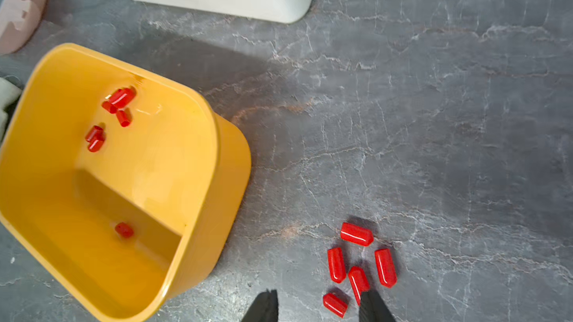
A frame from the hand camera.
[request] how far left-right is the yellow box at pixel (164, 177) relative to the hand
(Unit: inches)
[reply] 6.2in left
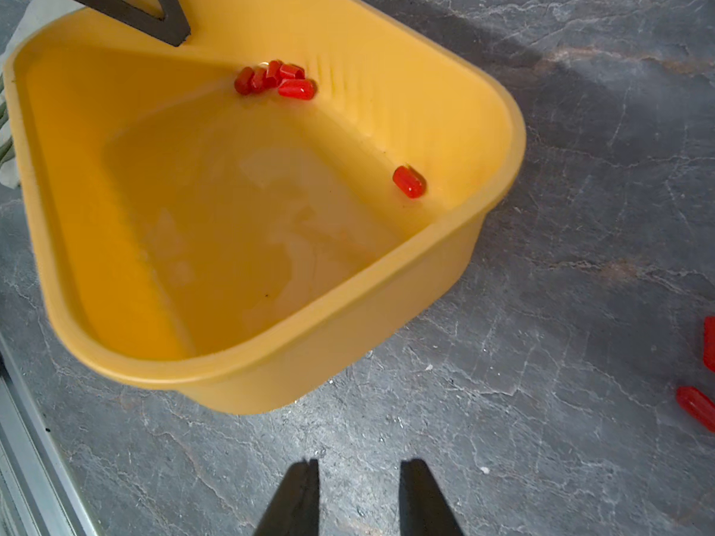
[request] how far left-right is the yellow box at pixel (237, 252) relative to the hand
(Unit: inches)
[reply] 2.7in left
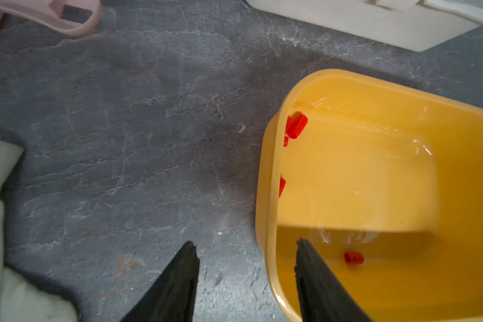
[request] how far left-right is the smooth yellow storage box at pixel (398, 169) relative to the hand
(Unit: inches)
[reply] 7.0in right
